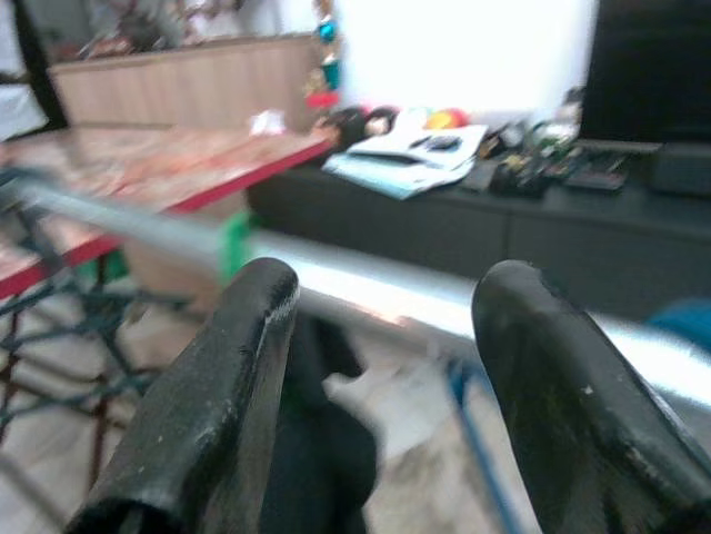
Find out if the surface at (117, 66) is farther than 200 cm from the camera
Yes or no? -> No.
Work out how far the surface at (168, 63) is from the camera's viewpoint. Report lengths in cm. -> 98.2 cm from the camera.
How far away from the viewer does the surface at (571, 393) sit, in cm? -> I'd estimate 6.3 cm.
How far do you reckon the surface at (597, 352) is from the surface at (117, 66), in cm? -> Close to 125.3 cm.
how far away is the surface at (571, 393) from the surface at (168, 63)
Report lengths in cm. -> About 113.3 cm.
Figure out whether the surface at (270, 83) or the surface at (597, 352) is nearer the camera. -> The surface at (597, 352) is closer.
